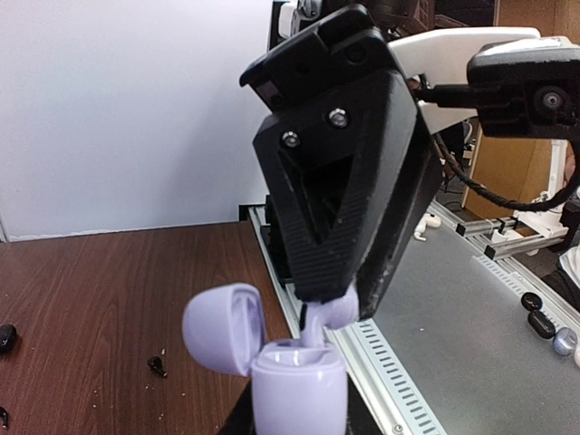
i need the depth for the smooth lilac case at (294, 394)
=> around 0.064 m
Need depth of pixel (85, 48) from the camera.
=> around 0.478 m
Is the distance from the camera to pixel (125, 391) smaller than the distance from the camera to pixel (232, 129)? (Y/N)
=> Y
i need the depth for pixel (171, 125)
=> around 0.623 m
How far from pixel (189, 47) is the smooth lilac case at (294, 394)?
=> around 0.690 m
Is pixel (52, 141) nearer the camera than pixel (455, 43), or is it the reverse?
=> pixel (455, 43)
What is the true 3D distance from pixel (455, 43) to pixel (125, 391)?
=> around 0.447 m
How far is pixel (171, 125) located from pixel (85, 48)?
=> around 0.283 m
